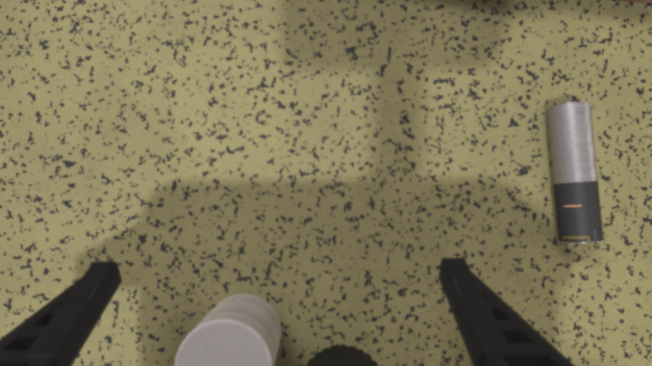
| the battery seen at (x=574, y=173) depth estimate | 15.6 centimeters. |
| the cylinder seen at (x=232, y=338) depth estimate | 12.5 centimeters. |
| the spot at pixel (x=332, y=234) depth estimate | 16.6 centimeters. |
| the spot at pixel (x=400, y=168) depth estimate | 16.8 centimeters. |
| the spot at pixel (x=176, y=57) depth estimate | 16.8 centimeters. |
| the spot at pixel (x=382, y=16) depth estimate | 17.1 centimeters. |
| the spot at pixel (x=359, y=270) camera depth | 16.6 centimeters. |
